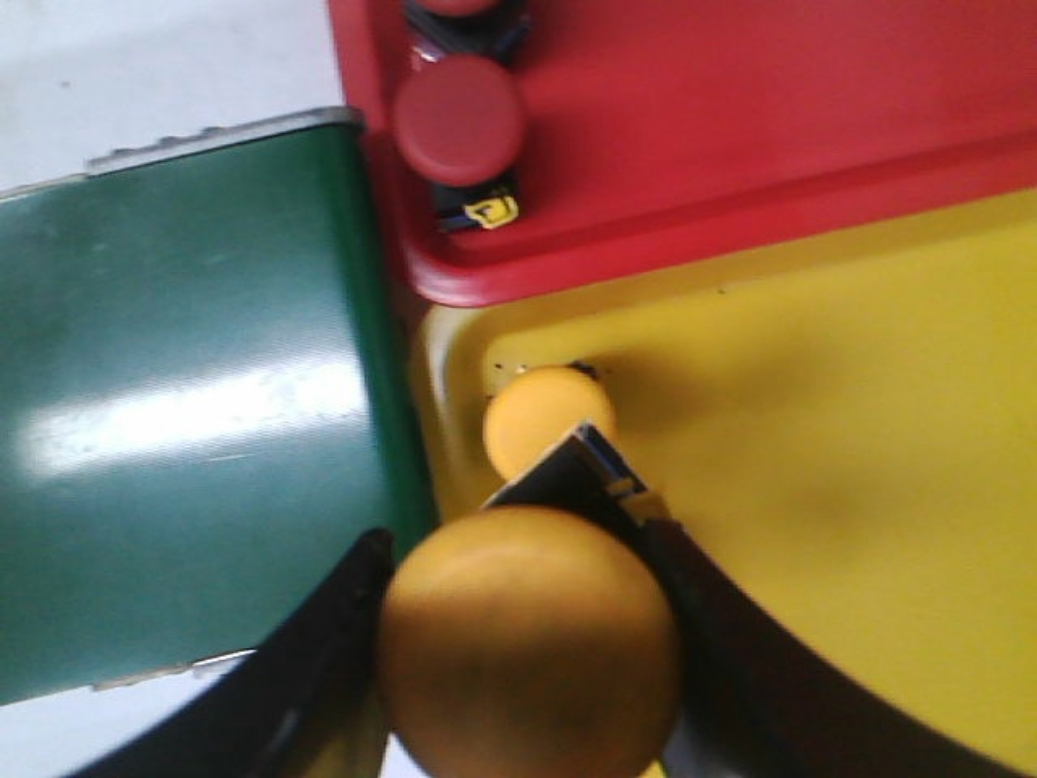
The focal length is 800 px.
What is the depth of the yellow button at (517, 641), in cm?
8.9
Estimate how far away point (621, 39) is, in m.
0.30
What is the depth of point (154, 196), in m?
0.24
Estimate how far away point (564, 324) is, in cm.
30.3
